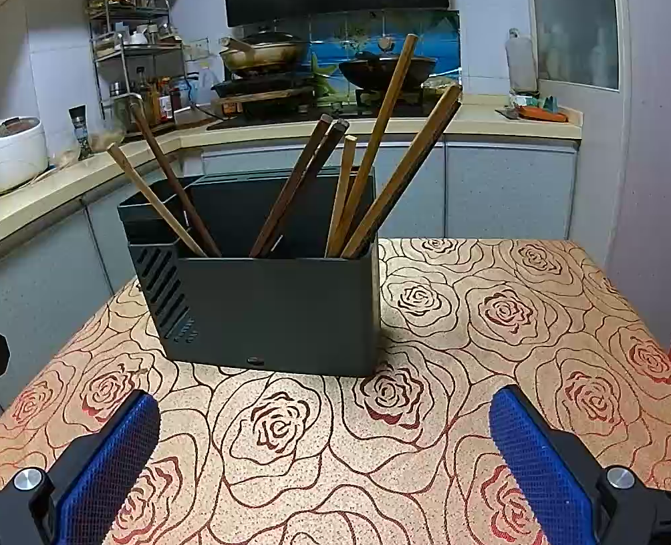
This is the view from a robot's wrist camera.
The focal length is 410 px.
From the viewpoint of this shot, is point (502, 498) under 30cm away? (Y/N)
Y.
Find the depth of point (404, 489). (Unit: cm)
24.0cm.
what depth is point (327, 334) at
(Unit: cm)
32.7cm.
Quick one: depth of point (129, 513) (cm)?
22.3cm.
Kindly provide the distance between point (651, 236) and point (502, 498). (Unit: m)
0.857m.
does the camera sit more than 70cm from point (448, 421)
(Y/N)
N.
